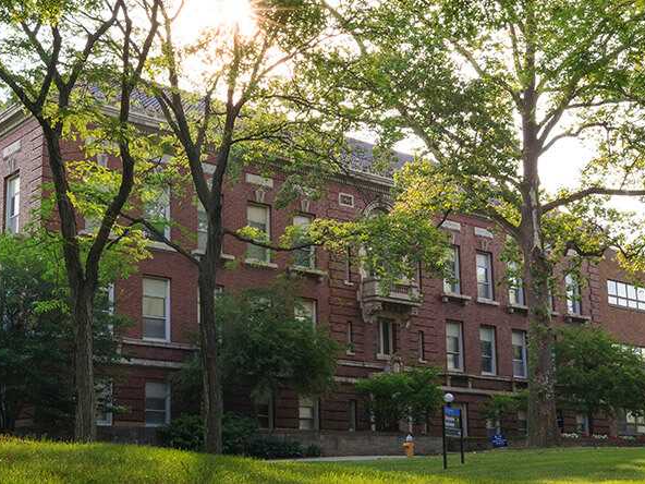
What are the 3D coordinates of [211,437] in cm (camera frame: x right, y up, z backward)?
(-229, -405, -2169)

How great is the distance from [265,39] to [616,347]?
91.0ft

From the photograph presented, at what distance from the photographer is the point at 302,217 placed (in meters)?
41.3

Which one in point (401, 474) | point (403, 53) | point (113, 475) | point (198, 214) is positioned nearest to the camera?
point (113, 475)

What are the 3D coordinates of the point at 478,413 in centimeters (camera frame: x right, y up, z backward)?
(696, -764, -4689)

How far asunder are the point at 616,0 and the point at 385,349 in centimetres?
2991

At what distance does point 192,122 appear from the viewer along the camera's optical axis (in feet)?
89.1

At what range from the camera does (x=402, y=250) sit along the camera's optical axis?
26.6 meters

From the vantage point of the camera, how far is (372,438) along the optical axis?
3774cm

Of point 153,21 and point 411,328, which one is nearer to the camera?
point 153,21

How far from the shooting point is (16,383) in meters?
28.4

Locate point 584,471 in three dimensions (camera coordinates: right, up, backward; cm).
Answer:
(510, -447, -2056)

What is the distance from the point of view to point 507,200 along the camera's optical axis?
3242 cm

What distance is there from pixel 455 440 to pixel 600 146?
48.3ft

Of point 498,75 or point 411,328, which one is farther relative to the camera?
point 411,328

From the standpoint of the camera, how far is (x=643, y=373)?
1716 inches

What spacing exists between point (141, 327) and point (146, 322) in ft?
1.48

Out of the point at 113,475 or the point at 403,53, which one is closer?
the point at 113,475

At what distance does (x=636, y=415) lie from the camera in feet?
149

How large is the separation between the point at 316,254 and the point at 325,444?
28.7 feet

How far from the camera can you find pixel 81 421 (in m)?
18.7

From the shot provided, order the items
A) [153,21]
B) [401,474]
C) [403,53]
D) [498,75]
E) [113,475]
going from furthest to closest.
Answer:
[498,75] → [403,53] → [153,21] → [401,474] → [113,475]

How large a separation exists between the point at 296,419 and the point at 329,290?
5665mm
